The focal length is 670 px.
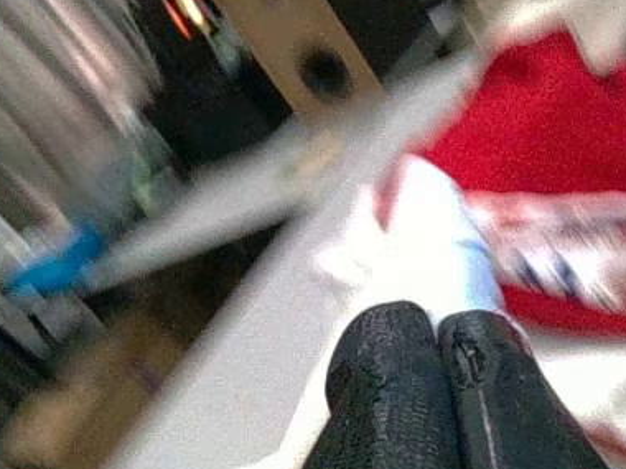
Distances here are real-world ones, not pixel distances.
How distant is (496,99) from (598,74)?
0.689 feet

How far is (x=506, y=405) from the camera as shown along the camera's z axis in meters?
0.066

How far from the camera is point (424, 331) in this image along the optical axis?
0.276 feet

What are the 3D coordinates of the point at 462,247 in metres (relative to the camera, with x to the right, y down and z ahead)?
(0.031, 0.003, 0.138)

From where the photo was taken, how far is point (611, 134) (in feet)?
1.445

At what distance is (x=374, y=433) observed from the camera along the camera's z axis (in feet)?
0.207

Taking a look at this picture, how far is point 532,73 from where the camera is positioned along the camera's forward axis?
69.1cm

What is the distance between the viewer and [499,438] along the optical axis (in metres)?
0.062

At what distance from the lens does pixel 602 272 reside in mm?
422

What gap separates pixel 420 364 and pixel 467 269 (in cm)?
5.9

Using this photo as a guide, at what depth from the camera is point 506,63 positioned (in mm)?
709

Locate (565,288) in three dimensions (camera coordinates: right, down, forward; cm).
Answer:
(16.9, 3.7, 43.7)

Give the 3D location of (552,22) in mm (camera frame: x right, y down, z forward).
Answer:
(246, -217, 690)

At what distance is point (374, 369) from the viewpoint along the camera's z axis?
0.073m

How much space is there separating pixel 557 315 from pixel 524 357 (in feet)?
1.282
